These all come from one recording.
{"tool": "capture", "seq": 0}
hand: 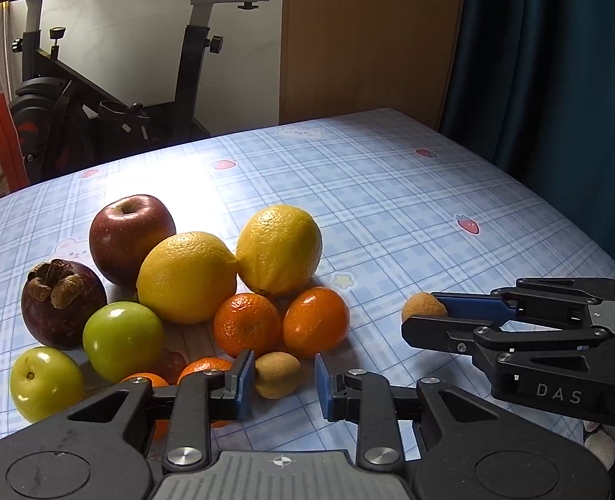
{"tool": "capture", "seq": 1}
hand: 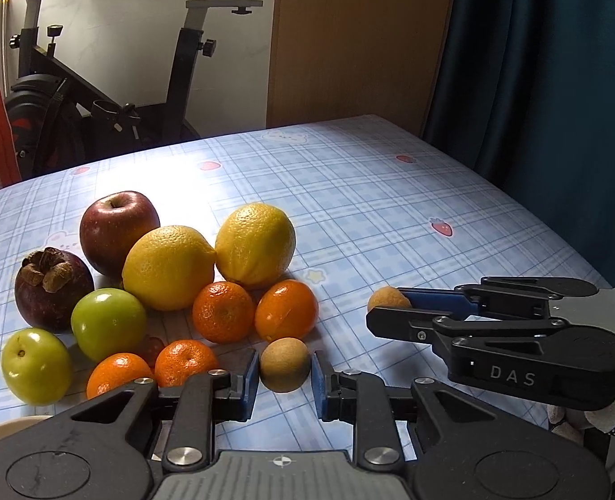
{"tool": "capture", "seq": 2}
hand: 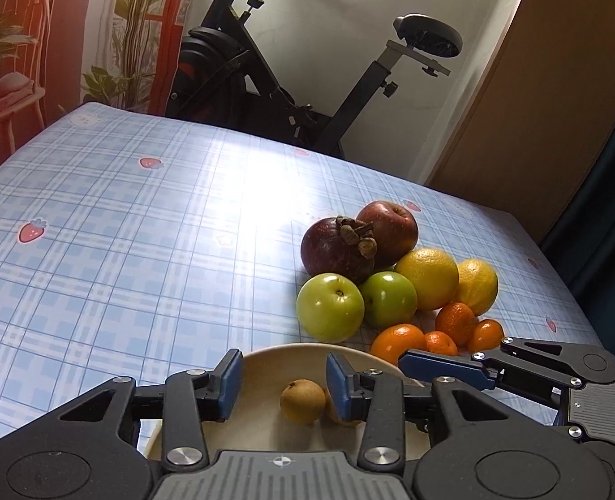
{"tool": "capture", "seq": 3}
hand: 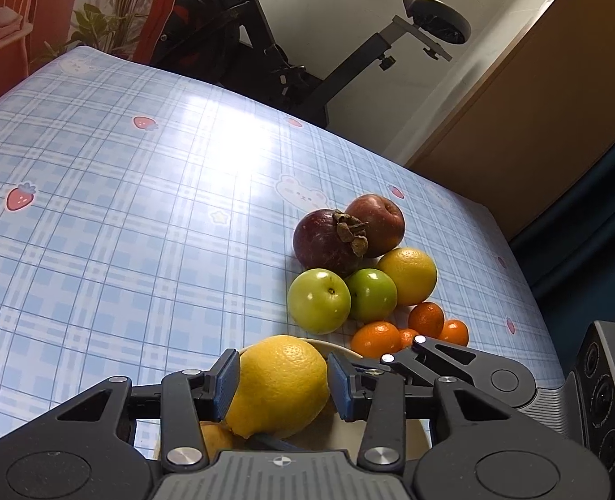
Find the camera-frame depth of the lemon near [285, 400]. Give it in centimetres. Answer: 13.9 cm.
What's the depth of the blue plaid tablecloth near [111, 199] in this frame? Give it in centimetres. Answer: 23.2 cm.
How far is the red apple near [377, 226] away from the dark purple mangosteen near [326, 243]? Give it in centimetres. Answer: 6.9 cm.
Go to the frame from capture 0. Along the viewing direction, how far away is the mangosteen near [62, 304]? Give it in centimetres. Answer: 14.5 cm.
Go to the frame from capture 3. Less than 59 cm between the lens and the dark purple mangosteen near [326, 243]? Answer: Yes.
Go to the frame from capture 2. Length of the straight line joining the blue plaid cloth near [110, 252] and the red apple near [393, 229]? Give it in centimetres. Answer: 23.5 cm.
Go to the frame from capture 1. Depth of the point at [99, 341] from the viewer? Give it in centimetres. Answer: 15.4 cm.
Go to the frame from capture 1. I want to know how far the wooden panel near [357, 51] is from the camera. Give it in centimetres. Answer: 52.9 cm.
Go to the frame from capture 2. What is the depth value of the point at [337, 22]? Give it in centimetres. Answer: 107.4 cm.
